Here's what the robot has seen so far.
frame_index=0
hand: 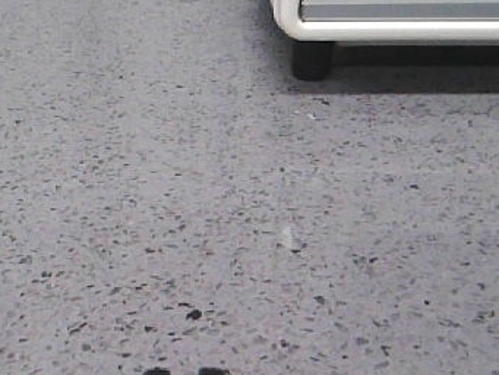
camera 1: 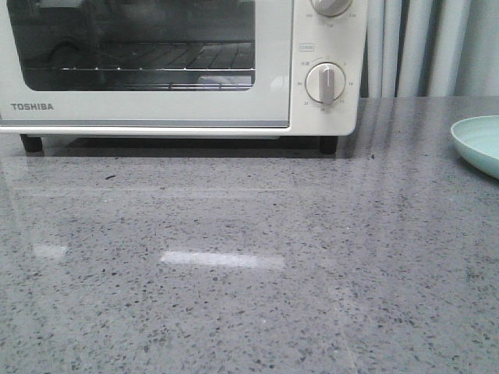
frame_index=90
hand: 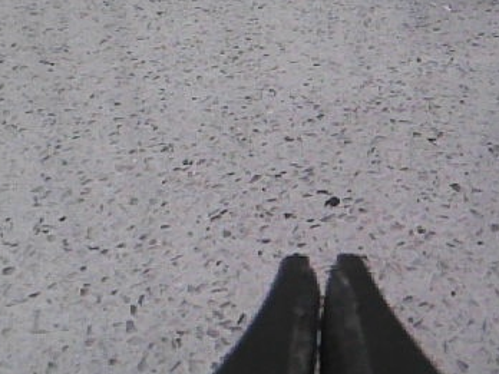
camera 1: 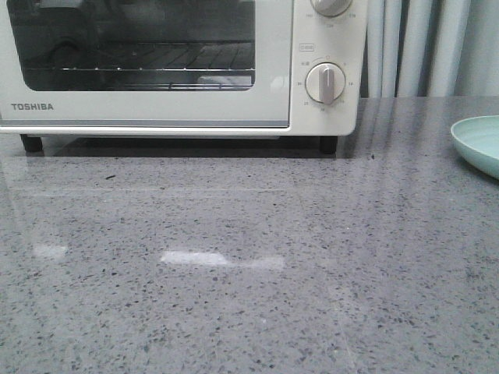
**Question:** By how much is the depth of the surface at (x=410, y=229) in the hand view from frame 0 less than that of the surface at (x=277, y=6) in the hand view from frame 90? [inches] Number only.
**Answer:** 2.4

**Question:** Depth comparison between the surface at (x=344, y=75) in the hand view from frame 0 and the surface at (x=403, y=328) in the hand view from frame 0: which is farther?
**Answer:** surface at (x=344, y=75) in the hand view from frame 0

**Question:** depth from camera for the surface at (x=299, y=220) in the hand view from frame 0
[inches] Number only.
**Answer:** 9.5

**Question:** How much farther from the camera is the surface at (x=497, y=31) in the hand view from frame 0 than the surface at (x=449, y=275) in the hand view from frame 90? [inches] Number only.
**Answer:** 4.1

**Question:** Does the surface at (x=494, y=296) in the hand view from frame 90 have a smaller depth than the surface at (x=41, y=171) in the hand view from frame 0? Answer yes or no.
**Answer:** Yes

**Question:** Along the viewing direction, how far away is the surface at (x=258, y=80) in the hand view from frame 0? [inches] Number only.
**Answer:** 13.3

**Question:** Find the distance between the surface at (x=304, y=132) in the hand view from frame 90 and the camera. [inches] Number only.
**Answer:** 9.1

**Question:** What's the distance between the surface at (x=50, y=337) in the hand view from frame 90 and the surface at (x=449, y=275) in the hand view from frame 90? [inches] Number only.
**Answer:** 3.9

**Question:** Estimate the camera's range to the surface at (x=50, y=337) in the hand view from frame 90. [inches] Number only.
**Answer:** 7.0

